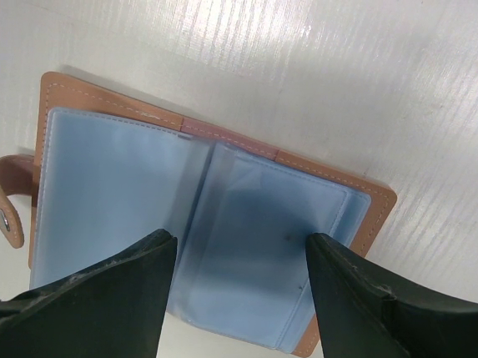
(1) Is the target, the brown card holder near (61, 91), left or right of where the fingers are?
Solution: Left
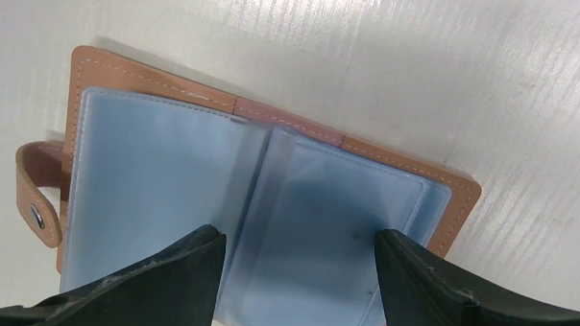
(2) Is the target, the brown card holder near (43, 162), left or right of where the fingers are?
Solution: Left
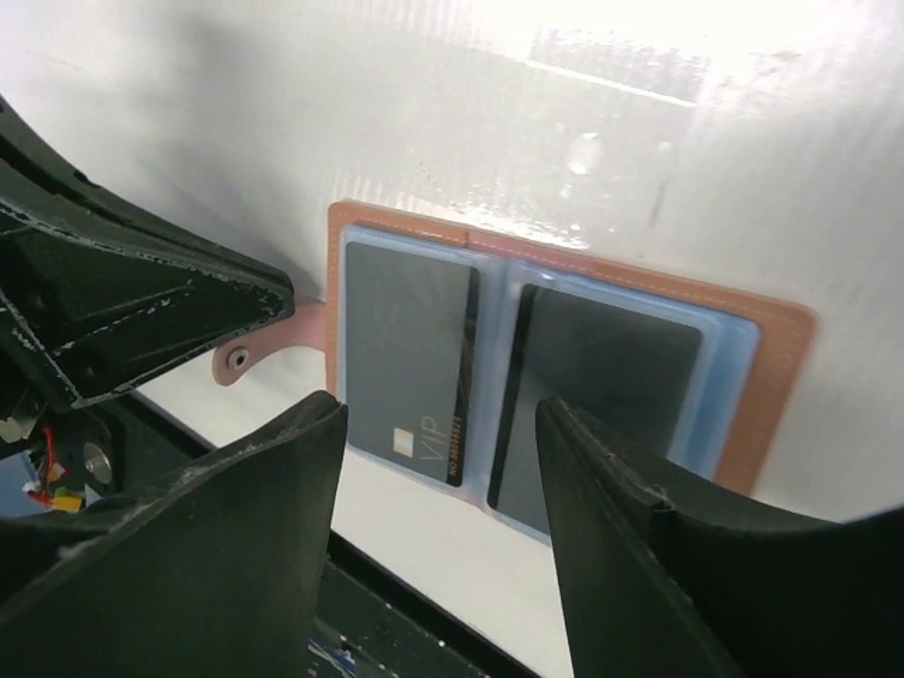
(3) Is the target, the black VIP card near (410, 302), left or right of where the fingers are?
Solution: Left
